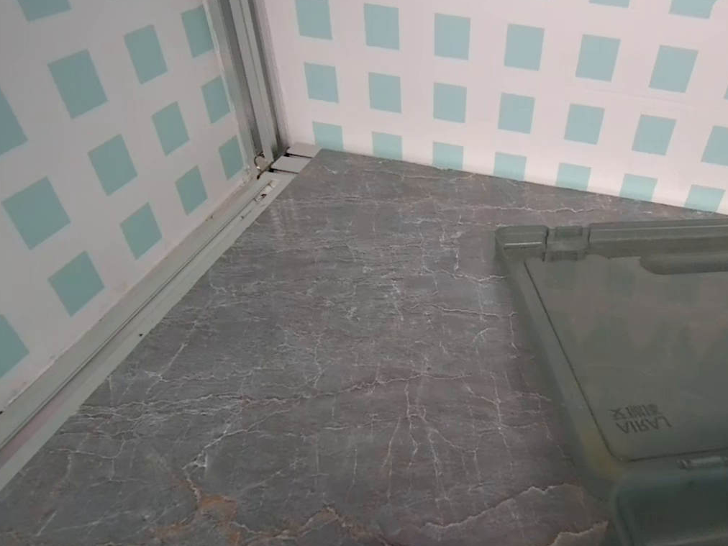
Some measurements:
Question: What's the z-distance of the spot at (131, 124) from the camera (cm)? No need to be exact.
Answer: 40 cm

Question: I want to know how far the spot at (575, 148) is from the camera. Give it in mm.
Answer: 410 mm

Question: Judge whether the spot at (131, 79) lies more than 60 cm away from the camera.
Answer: No

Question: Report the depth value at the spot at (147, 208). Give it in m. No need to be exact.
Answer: 0.42 m

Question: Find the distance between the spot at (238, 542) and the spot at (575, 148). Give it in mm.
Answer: 377 mm

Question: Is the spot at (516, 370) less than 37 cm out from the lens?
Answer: Yes

